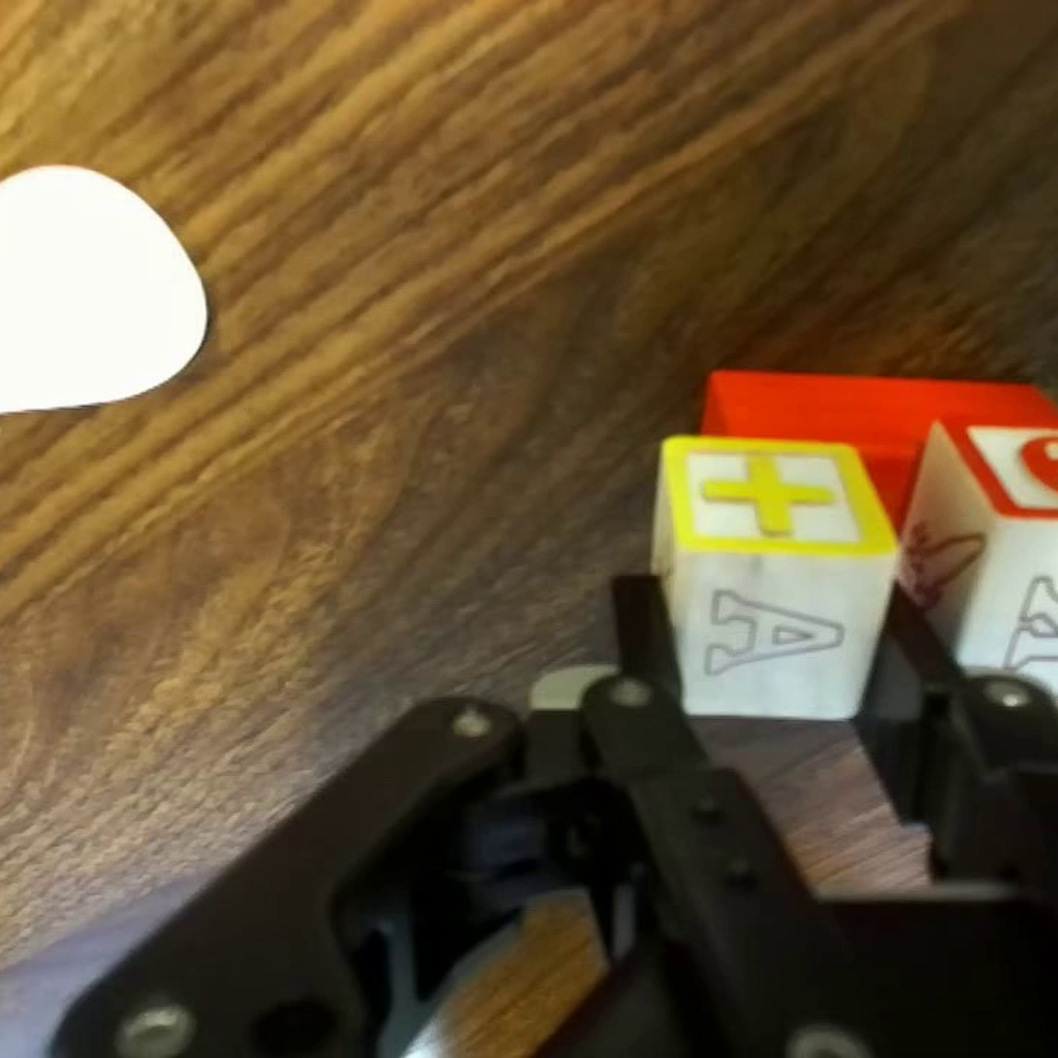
If a wiper moved rightward across the whole photo, which would it pass later, the white-and-red lettered cube at column 1054, row 541 or the white-and-yellow lettered cube at column 773, row 534?
=> The white-and-red lettered cube.
Exchanging the white-and-red lettered cube at column 1054, row 541 with the white-and-yellow lettered cube at column 773, row 534, does the white-and-red lettered cube at column 1054, row 541 travel toward the image's left or right side?
=> Left.
